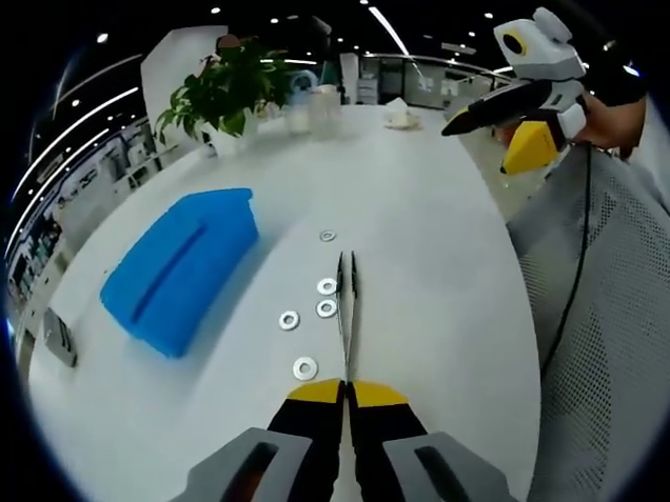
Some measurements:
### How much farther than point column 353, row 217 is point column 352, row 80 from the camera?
About 164.2 inches.

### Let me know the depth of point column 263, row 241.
9.0 inches or so.

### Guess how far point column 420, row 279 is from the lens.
It's about 6.7 inches away.

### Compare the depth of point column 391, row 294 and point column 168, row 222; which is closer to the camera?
point column 391, row 294

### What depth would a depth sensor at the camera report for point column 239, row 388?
Around 4.6 inches.

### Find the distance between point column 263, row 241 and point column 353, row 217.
4.0 inches

